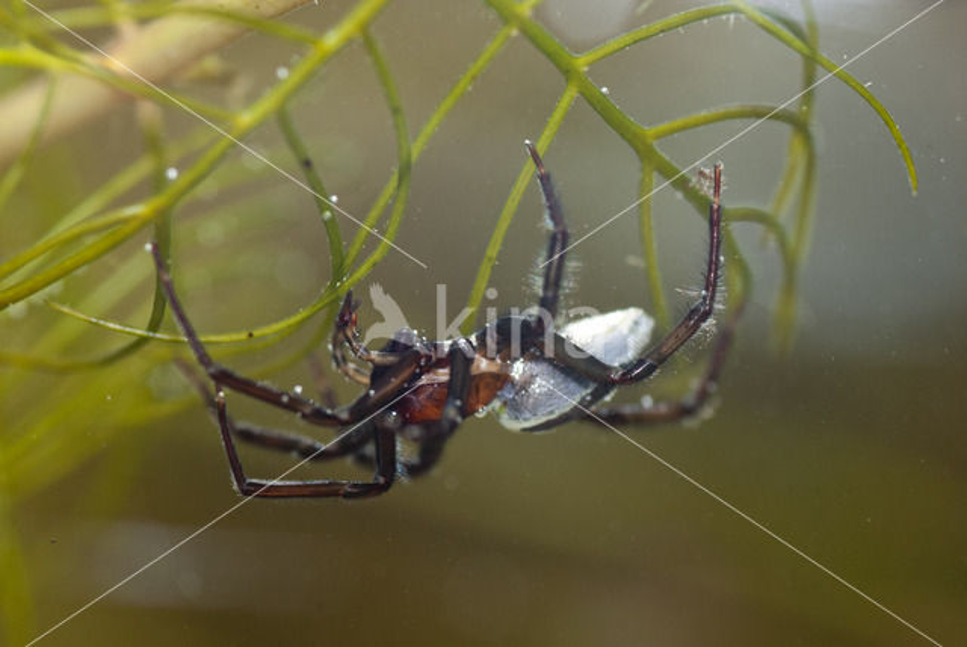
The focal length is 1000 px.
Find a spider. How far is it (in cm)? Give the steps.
Position in the image: (464, 377)
Edges: (224, 431), (727, 327)
Size in the image = √((727 − 224)² + (431 − 327)²) = 514 px
Real size ≈ 2.1 cm
Distance = focal length × real size ÷ size in the image = 1000 × 2.1 ÷ 514 = 4.1 cm
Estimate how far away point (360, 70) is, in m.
0.038
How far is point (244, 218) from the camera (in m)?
0.049
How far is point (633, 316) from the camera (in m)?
0.040
